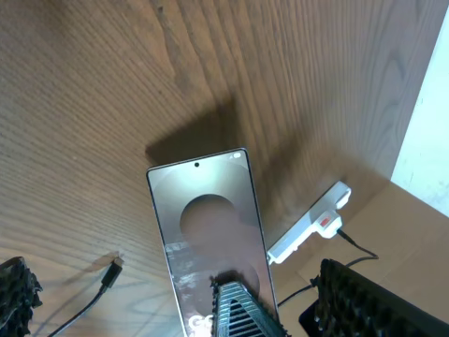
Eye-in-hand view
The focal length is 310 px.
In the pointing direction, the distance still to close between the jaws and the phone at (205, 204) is 11.8 cm.
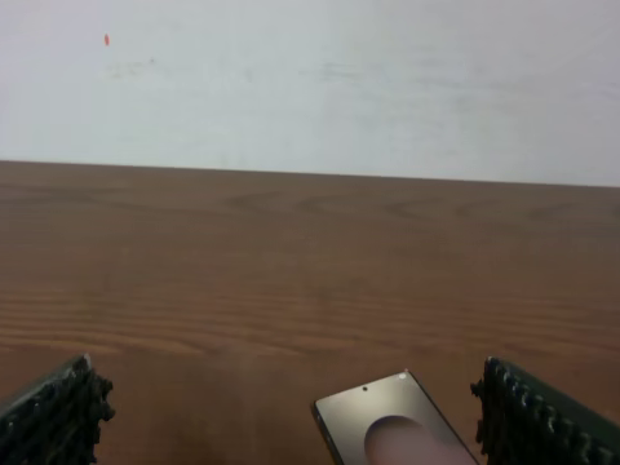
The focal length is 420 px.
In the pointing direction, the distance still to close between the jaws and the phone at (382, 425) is 11.3 cm.
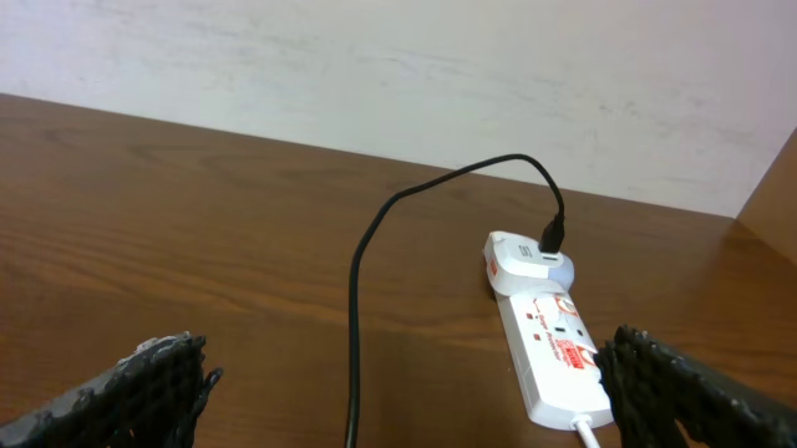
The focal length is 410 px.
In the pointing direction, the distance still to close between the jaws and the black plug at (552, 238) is 23.5 cm.
